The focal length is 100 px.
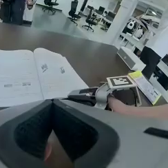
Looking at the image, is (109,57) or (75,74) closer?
(75,74)

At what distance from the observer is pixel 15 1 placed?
0.89 meters

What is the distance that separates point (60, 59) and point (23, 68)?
0.20m

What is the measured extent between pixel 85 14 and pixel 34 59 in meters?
6.42

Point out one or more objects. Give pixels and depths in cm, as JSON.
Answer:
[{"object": "book", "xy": [31, 75], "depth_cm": 34.6}]

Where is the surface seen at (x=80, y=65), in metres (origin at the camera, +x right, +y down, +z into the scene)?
(-0.019, -0.099, 0.581)

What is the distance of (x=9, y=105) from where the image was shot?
25.5cm

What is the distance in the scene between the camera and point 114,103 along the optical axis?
0.27 metres

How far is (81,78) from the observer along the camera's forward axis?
51.6cm

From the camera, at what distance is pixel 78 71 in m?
0.54

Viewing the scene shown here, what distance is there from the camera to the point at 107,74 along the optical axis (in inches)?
26.04

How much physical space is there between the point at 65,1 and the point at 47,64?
5640 millimetres

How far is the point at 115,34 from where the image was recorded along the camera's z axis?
8.024 feet

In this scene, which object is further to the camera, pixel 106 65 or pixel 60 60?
pixel 106 65

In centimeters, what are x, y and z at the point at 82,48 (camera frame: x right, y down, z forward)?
(-0.5, -25.5, 74.4)

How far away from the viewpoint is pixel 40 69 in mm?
370

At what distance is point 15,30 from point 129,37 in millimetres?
2660

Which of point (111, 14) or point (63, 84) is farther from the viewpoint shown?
point (111, 14)
